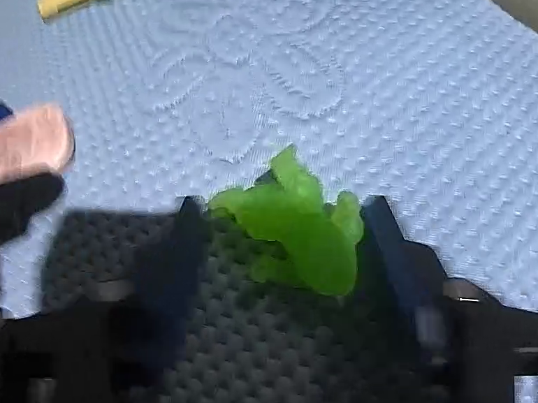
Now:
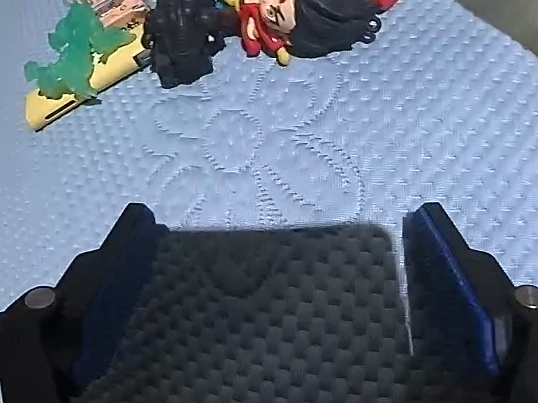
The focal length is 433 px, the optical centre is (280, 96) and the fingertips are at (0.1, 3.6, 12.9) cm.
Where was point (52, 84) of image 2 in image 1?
out of view
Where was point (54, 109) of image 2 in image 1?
[67, 4]
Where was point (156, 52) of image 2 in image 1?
out of view
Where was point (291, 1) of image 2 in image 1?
out of view
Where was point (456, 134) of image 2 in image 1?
[428, 53]
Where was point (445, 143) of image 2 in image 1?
[418, 59]
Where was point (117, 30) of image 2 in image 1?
out of view
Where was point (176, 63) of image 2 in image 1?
out of view
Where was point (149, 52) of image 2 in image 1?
out of view
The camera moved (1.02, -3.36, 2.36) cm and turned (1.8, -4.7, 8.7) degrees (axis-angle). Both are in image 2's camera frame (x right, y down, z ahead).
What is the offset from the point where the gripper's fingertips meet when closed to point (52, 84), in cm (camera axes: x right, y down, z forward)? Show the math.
In image 1: out of view, so can't triangulate
Depth ≈ 18.6 cm
Right of the camera ≈ -10.9 cm
Down from the camera ≈ -0.6 cm
From the fingertips = (right, down, depth) - fingertips = (-10.9, -0.6, 18.6) - (0.1, 3.6, 12.9) = (-11.0, -4.2, 5.7) cm
Between the fingers? no
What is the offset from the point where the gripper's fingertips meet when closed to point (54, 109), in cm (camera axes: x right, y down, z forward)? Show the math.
In image 1: (67, 4)
Lens distortion: too large to triangulate
Depth ≈ 19.3 cm
Right of the camera ≈ -11.2 cm
Down from the camera ≈ 0.6 cm
From the fingertips = (right, down, depth) - fingertips = (-11.2, 0.6, 19.3) - (0.1, 3.6, 12.9) = (-11.3, -3.0, 6.4) cm
Between the fingers? no
